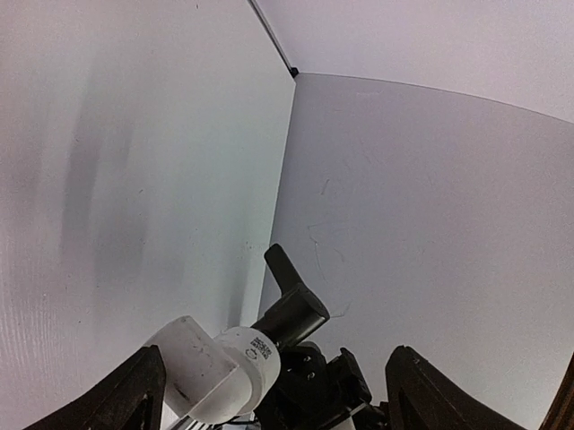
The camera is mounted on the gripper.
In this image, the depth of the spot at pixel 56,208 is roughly 0.19 m.
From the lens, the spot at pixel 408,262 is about 0.69 m away.
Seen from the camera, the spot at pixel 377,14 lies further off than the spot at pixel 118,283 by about 0.19 m.
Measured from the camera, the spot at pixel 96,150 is 0.22 m away.
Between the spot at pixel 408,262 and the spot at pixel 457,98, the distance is 0.44 m.
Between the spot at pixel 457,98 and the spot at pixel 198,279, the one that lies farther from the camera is the spot at pixel 457,98.
